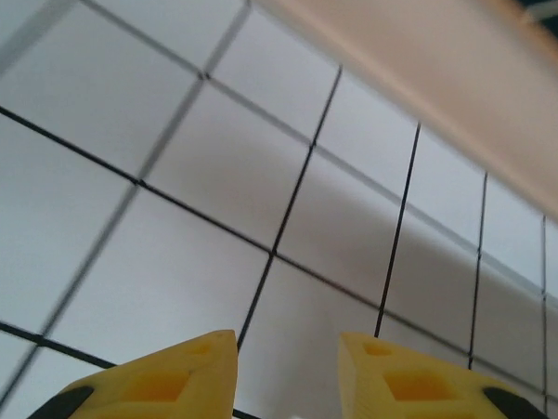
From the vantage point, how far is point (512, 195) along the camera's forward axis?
1.345 feet

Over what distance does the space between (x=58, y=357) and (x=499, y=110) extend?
1.392 feet

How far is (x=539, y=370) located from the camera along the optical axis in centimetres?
34.1

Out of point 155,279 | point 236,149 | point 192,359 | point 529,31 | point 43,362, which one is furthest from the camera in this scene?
point 529,31

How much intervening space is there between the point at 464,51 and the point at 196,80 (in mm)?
246

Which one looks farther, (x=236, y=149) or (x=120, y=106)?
(x=236, y=149)

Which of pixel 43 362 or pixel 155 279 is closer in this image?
pixel 43 362

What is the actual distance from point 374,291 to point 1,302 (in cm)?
23.6

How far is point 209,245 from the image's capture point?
23.6cm

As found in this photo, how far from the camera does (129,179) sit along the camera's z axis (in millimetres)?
228

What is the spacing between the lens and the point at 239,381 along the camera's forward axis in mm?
218

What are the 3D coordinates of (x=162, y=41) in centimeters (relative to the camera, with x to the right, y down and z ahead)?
(-8.5, -12.2, 26.8)

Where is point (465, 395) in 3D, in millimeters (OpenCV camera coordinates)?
(32, 32, 61)

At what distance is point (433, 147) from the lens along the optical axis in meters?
0.37

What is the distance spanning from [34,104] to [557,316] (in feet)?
1.63

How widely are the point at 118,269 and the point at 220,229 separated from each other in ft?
0.22

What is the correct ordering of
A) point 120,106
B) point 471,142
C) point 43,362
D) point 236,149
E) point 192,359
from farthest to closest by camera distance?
point 471,142 > point 236,149 > point 120,106 > point 43,362 > point 192,359

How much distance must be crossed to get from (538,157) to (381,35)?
0.743 ft

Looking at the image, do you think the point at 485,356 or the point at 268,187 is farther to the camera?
the point at 485,356

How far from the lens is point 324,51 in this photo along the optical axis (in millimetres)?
344

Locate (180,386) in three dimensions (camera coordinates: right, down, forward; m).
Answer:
(-0.019, 0.034, 0.070)

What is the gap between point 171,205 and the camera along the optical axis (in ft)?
0.77

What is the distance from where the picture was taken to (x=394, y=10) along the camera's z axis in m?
0.33
